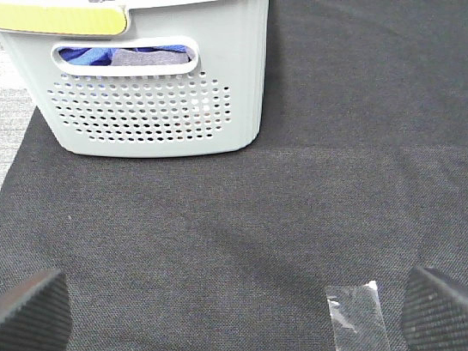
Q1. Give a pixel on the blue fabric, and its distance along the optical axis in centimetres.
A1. x=80, y=54, 36.9 centimetres

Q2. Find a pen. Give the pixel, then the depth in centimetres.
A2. I don't see a pen.

